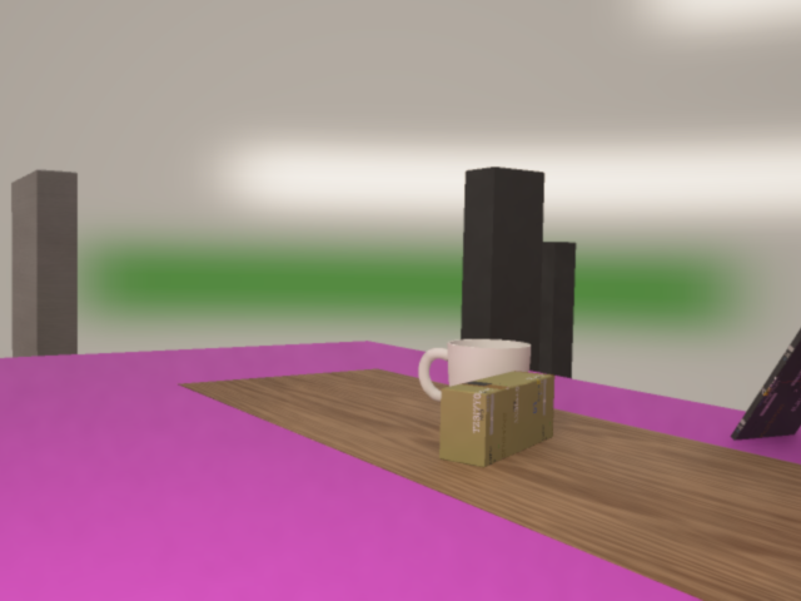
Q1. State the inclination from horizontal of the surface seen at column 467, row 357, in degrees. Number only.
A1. 88

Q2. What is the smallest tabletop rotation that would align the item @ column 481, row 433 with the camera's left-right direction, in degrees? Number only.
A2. 56

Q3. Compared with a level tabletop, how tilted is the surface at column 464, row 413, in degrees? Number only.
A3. 90

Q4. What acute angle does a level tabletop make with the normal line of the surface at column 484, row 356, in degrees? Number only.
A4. 1

